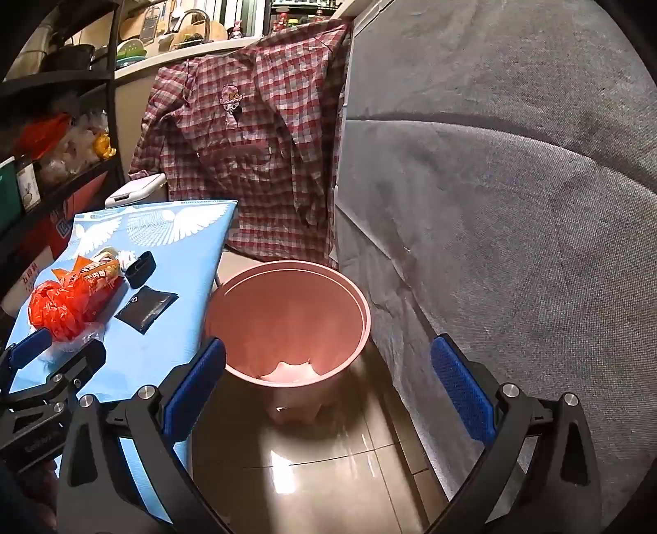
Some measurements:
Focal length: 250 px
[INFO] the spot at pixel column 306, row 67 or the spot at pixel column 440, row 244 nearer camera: The spot at pixel column 440, row 244
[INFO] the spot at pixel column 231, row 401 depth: 47.8 centimeters
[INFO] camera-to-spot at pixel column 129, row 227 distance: 45.2 centimeters
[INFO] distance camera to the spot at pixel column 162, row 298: 27.2 centimeters
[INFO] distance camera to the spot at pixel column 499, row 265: 14.6 centimeters
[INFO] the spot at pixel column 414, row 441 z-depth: 42.4 centimeters
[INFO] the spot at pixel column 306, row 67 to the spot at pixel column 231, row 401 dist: 78.3 centimeters
